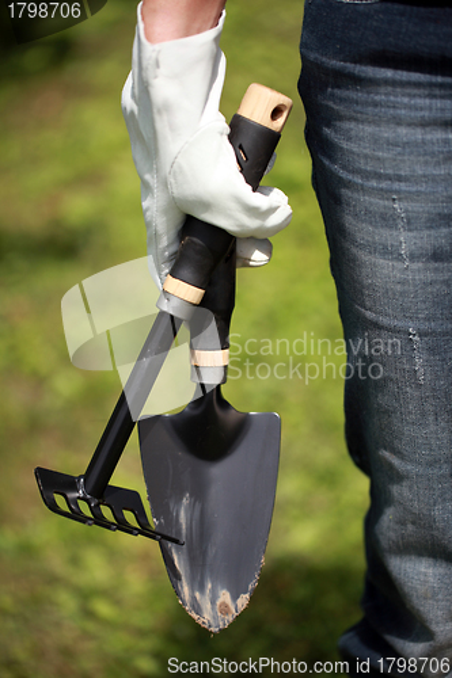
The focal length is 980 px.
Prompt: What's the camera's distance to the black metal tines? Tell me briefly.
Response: About 57 cm.

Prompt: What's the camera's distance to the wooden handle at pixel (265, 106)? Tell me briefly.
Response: About 54 cm.

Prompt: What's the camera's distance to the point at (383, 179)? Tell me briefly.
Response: About 52 cm.

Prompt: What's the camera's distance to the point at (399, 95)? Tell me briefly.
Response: About 51 cm.

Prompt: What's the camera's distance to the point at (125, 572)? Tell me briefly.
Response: About 80 cm.

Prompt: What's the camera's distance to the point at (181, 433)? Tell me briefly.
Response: About 64 cm.

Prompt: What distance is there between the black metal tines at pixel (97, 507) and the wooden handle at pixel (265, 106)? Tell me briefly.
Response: About 25 cm.

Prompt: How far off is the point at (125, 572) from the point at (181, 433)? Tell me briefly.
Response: About 22 cm apart.

